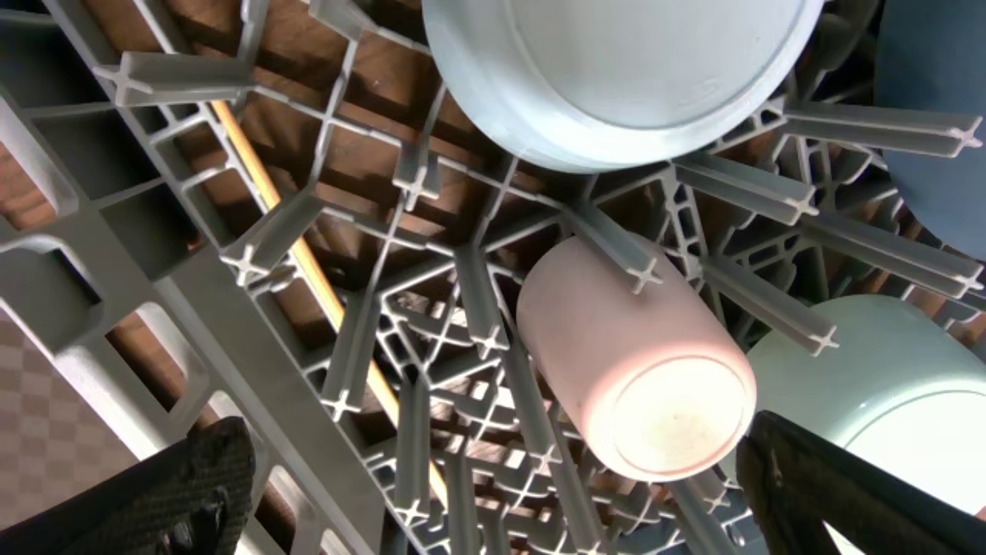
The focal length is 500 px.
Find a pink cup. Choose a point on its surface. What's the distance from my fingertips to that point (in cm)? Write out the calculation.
Where the fingertips would meet: at (487, 459), depth ≈ 9.5 cm
Pink cup: at (640, 370), depth ≈ 15.0 cm
Forward = object depth - fingertip depth = 15.0 - 9.5 = 5.5 cm
Right of the fingertips ≈ 4.6 cm
Down from the fingertips ≈ -0.6 cm
Straight-line distance = √(forward² + right² + down²) = √(5.5² + 4.6² + (-0.6)²) = 7.2 cm
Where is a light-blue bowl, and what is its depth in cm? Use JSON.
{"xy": [618, 77], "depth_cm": 13.1}
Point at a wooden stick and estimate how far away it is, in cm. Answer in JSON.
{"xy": [319, 285], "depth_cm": 22.3}
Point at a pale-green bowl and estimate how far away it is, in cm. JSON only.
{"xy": [892, 384], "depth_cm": 18.4}
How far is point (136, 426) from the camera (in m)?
0.148
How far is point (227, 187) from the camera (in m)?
0.219
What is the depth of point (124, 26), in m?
0.195
